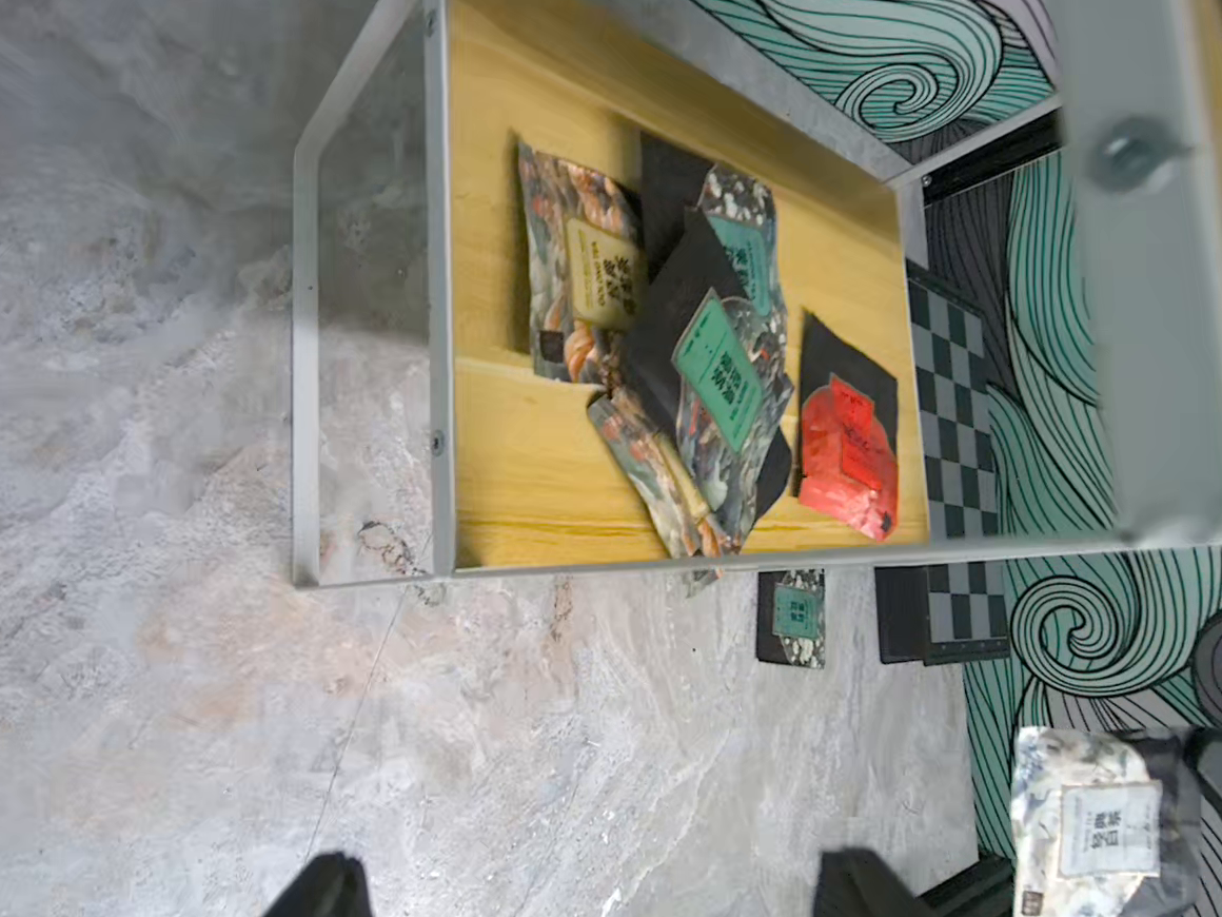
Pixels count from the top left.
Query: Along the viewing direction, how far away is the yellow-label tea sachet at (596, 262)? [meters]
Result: 0.244 meters.
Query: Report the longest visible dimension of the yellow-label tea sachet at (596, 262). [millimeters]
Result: 77 millimeters.
